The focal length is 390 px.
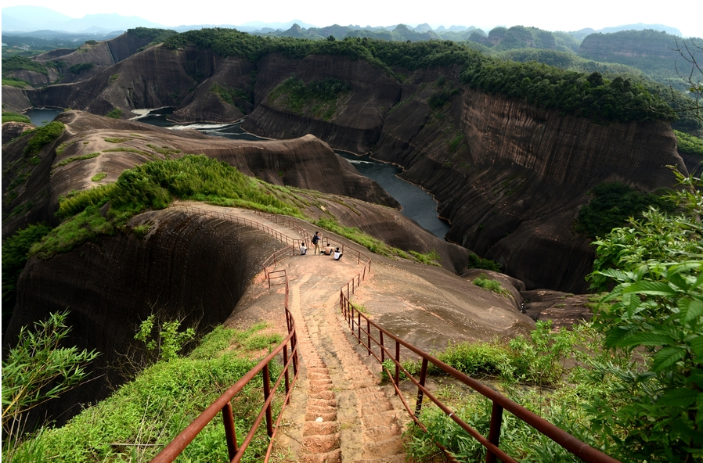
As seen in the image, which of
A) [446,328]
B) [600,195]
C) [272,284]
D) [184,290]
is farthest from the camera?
[600,195]

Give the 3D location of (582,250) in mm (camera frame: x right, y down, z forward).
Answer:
(24791, 2062, 42250)

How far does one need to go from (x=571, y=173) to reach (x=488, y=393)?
5156cm

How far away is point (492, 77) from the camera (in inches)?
2408

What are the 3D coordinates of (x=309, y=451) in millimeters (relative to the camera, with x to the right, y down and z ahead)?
(-627, 3302, 5887)

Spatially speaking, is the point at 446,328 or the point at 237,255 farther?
the point at 237,255

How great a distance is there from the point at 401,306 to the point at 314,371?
6875 mm

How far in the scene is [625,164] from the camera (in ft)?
143

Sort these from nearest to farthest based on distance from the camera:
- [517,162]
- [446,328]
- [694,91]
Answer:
[694,91], [446,328], [517,162]

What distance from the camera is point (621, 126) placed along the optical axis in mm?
43438

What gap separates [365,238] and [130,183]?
17.0 meters

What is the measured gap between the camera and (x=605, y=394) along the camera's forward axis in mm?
5254

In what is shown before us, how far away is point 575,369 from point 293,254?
16159 mm

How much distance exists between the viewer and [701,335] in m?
2.74

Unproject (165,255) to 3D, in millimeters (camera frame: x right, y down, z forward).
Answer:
(-10277, 1320, 21719)

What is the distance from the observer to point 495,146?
2344 inches

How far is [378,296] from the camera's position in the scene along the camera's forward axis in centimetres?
1670

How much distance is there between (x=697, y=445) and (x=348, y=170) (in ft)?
186

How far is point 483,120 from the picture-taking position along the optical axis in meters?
63.3

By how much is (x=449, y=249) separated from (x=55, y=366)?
40707 mm

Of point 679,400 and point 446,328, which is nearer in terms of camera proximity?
point 679,400

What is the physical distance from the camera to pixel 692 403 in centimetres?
299

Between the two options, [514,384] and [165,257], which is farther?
[165,257]
